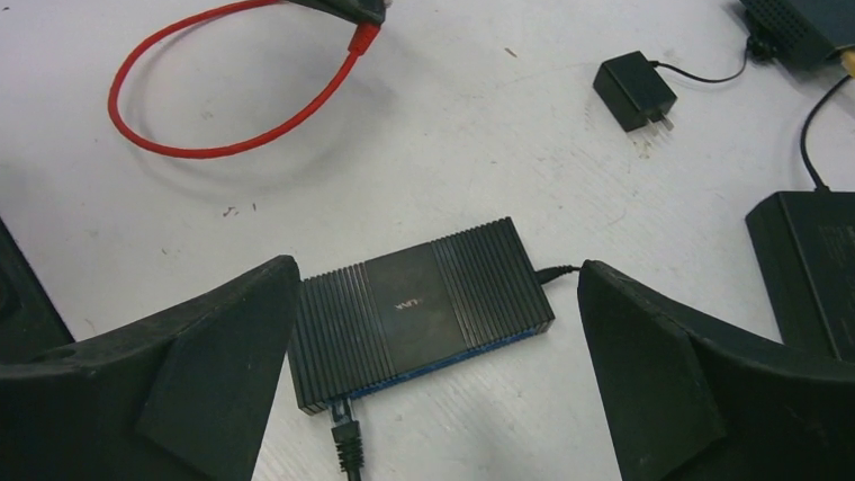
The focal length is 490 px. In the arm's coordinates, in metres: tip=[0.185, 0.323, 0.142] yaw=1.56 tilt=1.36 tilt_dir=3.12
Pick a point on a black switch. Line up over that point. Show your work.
Black switch: at (419, 318)
Where the gripper would land: (435, 351)
Gap right in the picture ≈ -0.008 m
Gap up in the picture ≈ 0.018 m
Picture right, in the arm's axes = (cos(yaw), sin(yaw)) = (cos(1.56), sin(1.56)) = (0.011, 1.000)
Picture up, in the arm's axes = (-sin(yaw), cos(yaw)) = (-1.000, 0.011)
Move = gap right × picture right + gap up × picture up = -0.008 × (0.011, 1.000) + 0.018 × (-1.000, 0.011) = (-0.018, -0.008) m
Target = tip + move = (0.185, 0.323) + (-0.018, -0.008) = (0.167, 0.315) m
Length of the move = √((-0.018)² + (-0.008)²) = 0.01970 m
Lined up to begin with (within 0.02 m)? 0.01970 < 0.02, so yes
